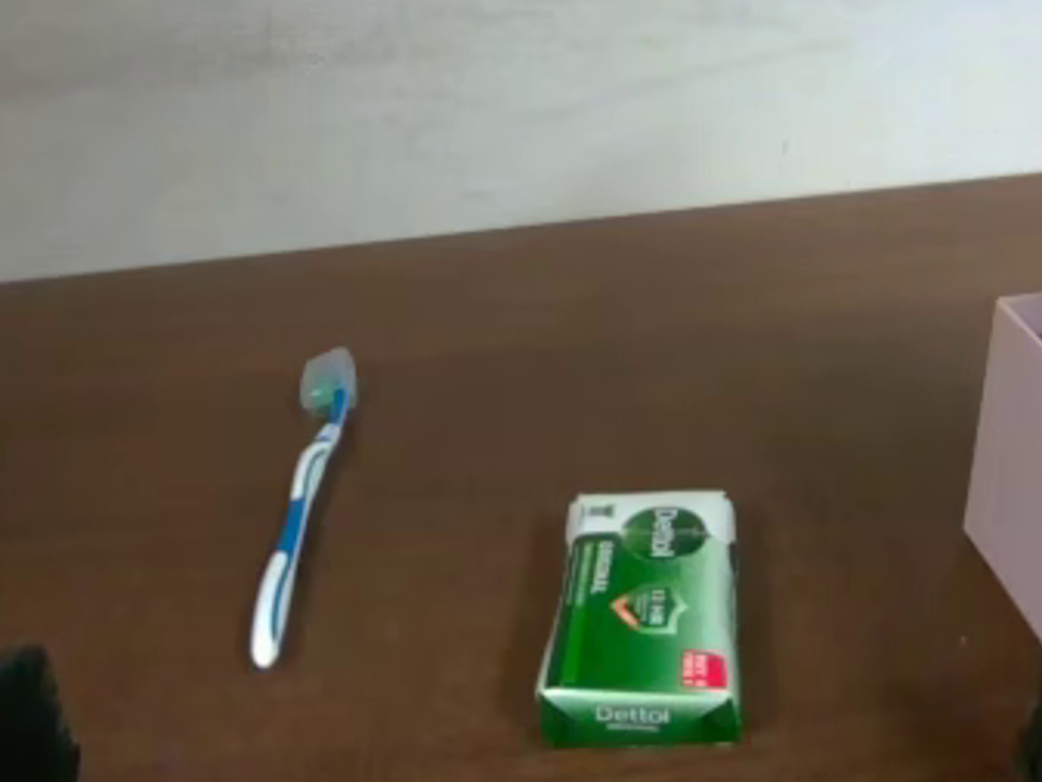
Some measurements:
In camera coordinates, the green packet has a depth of 281 mm.
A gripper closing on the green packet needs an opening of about 52 mm.
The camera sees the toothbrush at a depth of 462 mm.
